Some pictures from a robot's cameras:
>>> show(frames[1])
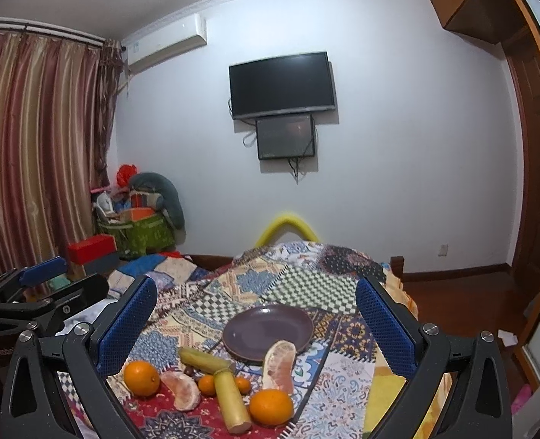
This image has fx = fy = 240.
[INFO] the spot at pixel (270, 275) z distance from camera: 0.74 meters
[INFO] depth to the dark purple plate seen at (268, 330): 0.48 meters
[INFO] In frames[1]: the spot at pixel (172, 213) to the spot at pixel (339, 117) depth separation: 0.36 meters
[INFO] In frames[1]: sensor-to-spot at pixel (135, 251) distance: 1.57 meters
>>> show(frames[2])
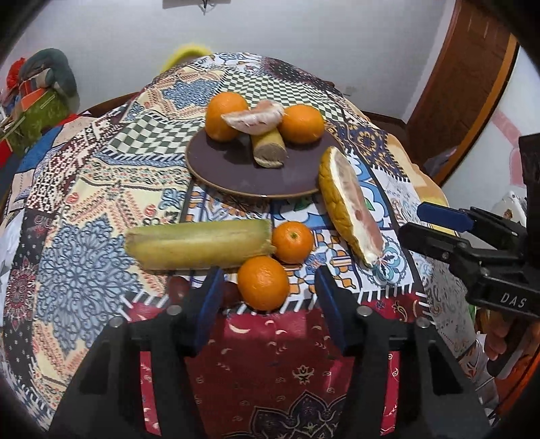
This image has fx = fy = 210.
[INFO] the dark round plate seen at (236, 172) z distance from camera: 0.22 meters
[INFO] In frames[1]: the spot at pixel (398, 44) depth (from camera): 1.18 meters
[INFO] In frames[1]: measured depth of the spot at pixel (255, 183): 1.71 meters
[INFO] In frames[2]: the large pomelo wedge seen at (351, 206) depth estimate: 0.16 meters
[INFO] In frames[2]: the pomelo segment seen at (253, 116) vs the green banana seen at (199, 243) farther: The pomelo segment
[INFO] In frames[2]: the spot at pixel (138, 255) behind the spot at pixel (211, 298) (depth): 0.04 meters
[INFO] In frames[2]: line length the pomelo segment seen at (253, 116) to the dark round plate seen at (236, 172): 0.06 meters
